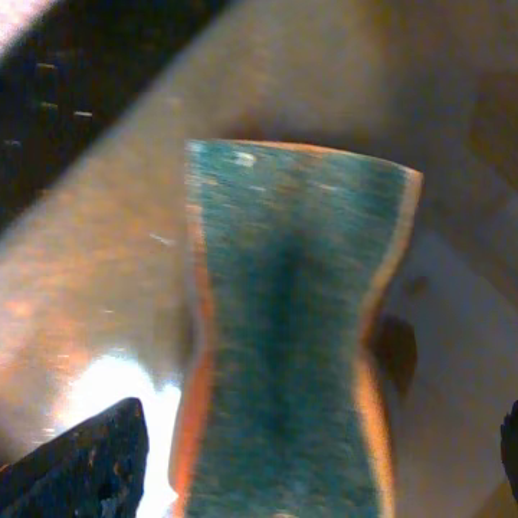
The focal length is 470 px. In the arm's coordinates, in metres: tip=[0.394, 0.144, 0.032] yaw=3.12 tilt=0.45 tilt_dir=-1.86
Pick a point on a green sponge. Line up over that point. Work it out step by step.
Green sponge: at (287, 331)
Going straight down, the gripper lands at: (317, 412)
Error right in the picture ≈ -0.007 m
Error up in the picture ≈ 0.018 m
Picture right, in the arm's axes = (cos(yaw), sin(yaw)) = (cos(3.12), sin(3.12)) = (-1.000, 0.022)
Picture up, in the arm's axes = (-sin(yaw), cos(yaw)) = (-0.022, -1.000)
Move = error right * picture right + error up * picture up = -0.007 * (-1.000, 0.022) + 0.018 * (-0.022, -1.000) = (0.007, -0.018) m
New position = tip + move = (0.394, 0.144) + (0.007, -0.018) = (0.401, 0.126) m
Length of the move = sqrt(0.007^2 + (-0.018)^2) = 0.019 m
Lined up before moving (within 0.02 m)? 0.019 < 0.02, so yes
